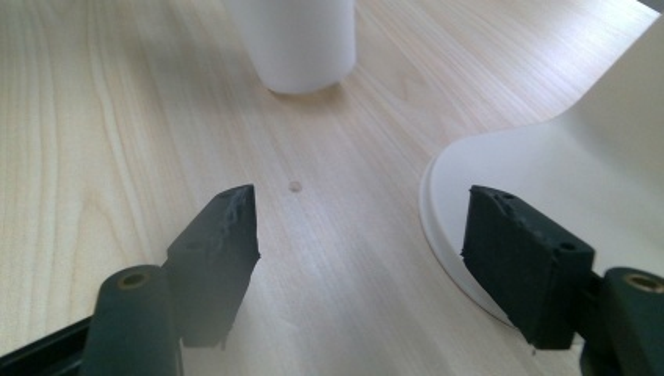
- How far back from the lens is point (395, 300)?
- Roughly 13.1 centimetres.
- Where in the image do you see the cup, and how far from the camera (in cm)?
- (303, 41), 17.2 centimetres
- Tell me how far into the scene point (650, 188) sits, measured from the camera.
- Estimated at 15.9 centimetres.
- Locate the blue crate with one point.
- There isn't a blue crate in this view.
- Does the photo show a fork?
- no
